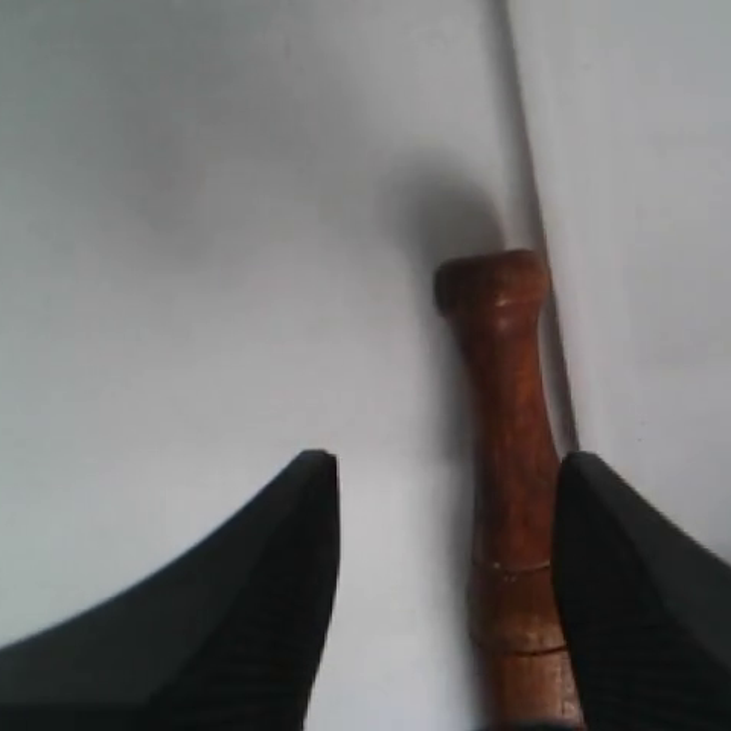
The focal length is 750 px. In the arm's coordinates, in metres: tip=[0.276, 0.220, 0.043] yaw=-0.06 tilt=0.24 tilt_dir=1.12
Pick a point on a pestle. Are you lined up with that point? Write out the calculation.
Pestle: pixel (504, 459)
Where the gripper would land: (419, 441)
Error right in the picture ≈ 0.016 m
Error up in the picture ≈ 0.002 m
Picture right, in the arm's axes = (cos(yaw), sin(yaw)) = (cos(-0.06), sin(-0.06)) = (0.998, -0.060)
Picture up, in the arm's axes = (-sin(yaw), cos(yaw)) = (0.060, 0.998)
Move = error right * picture right + error up * picture up = 0.016 * (0.998, -0.060) + 0.002 * (0.060, 0.998) = (0.016, 0.001) m
Goal = tip + move = (0.276, 0.220) + (0.016, 0.001) = (0.292, 0.221) m
Length of the move = sqrt(0.016^2 + 0.001^2) = 0.016 m
Lined up (within 0.02 m)? 0.016 < 0.02, so yes
